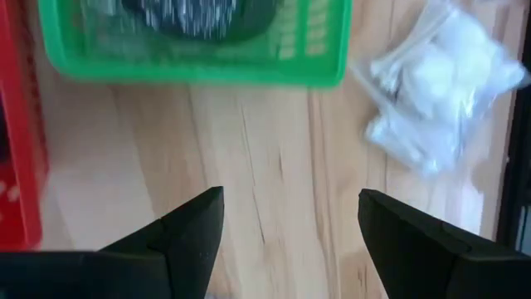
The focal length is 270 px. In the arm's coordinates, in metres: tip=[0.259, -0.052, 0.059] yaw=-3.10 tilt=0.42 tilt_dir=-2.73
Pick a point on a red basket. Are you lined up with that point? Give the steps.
Red basket: pixel (22, 171)
Where the gripper would land: (238, 156)
Offset right in the image ≈ -0.091 m
Offset up in the image ≈ 0.015 m (measured in the arm's xy plane; from this camera angle, the point appears below the landing spot)
Image right, in the arm's axes = (cos(yaw), sin(yaw)) = (cos(-3.10), sin(-3.10)) = (-0.999, -0.042)
Image up, in the arm's axes = (-sin(yaw), cos(yaw)) = (0.042, -0.999)
Move = offset right * image right + offset up * image up = -0.091 * (-0.999, -0.042) + 0.015 * (0.042, -0.999) = (0.092, -0.011) m
New position = tip + move = (0.259, -0.052) + (0.092, -0.011) = (0.351, -0.063) m
Length of the move = sqrt(0.092^2 + (-0.011)^2) = 0.093 m
Lined up (within 0.02 m)? 0.093 >= 0.02, so no
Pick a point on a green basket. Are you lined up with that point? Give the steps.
Green basket: pixel (295, 55)
Where the gripper would land: (238, 156)
Offset right in the image ≈ 0.025 m
Offset up in the image ≈ 0.060 m
Image right, in the arm's axes = (cos(yaw), sin(yaw)) = (cos(-3.10), sin(-3.10)) = (-0.999, -0.042)
Image up, in the arm's axes = (-sin(yaw), cos(yaw)) = (0.042, -0.999)
Move = offset right * image right + offset up * image up = 0.025 * (-0.999, -0.042) + 0.060 * (0.042, -0.999) = (-0.022, -0.061) m
New position = tip + move = (0.259, -0.052) + (-0.022, -0.061) = (0.237, -0.113) m
Length of the move = sqrt((-0.022)^2 + (-0.061)^2) = 0.065 m
Lined up (within 0.02 m)? 0.065 >= 0.02, so no
